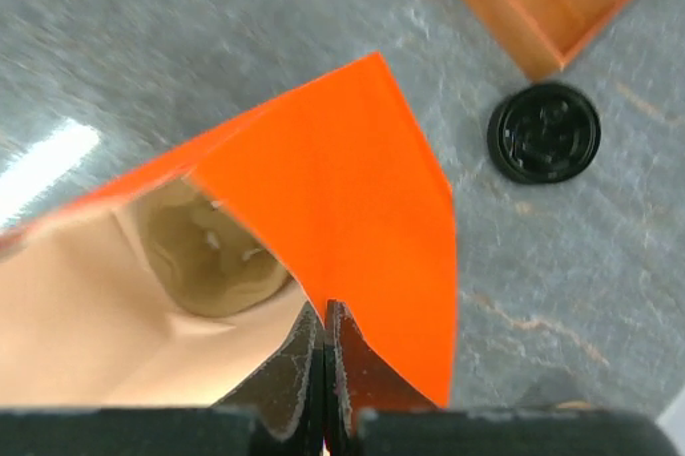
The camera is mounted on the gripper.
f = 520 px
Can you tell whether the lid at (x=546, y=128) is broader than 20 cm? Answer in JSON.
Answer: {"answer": false}
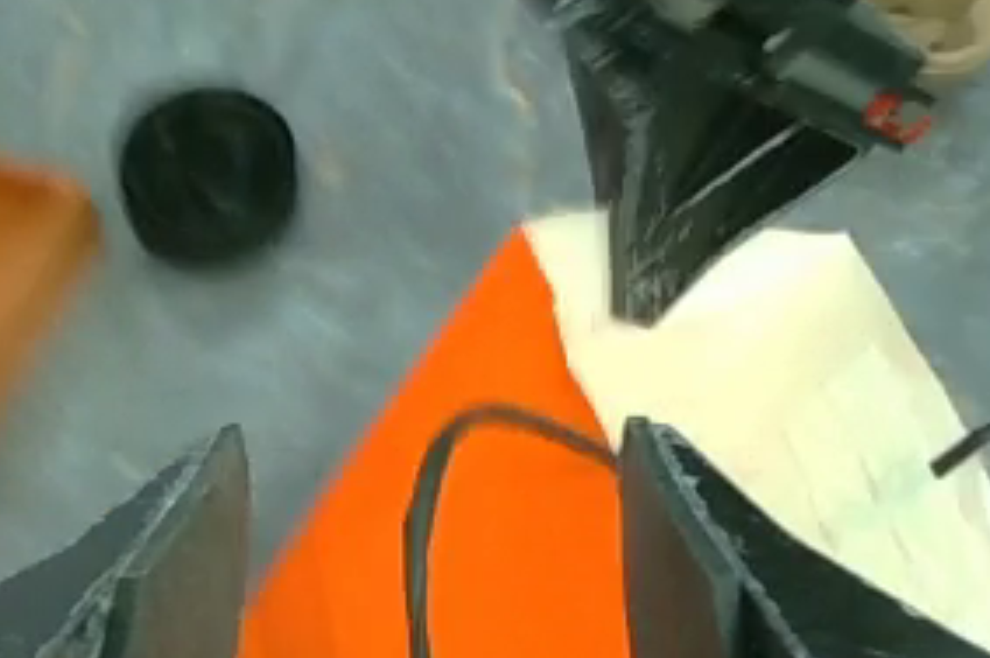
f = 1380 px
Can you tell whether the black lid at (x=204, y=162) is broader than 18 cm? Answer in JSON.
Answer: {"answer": false}
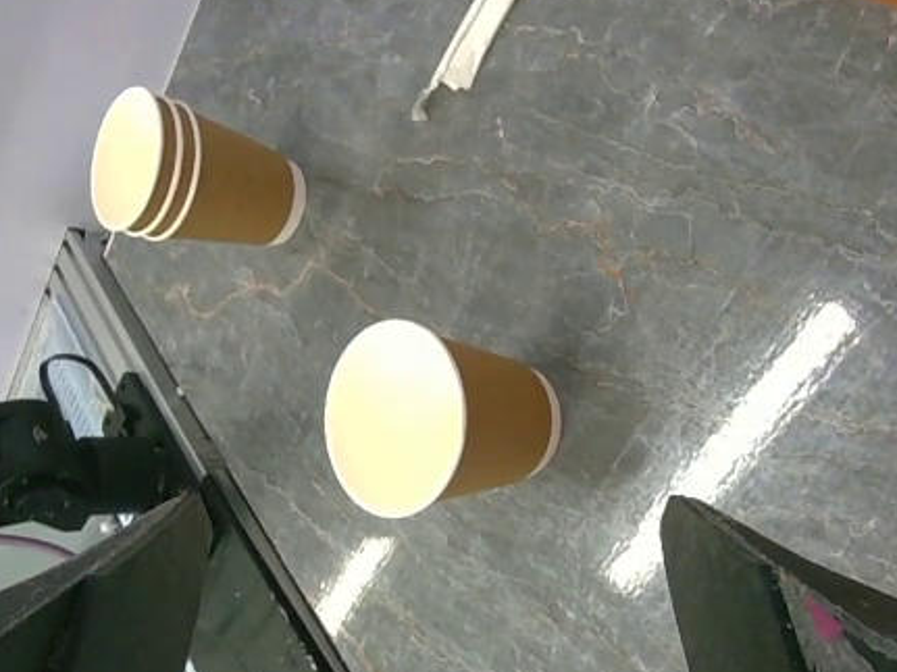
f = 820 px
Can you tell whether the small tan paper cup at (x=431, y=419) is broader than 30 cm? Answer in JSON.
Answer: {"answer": false}
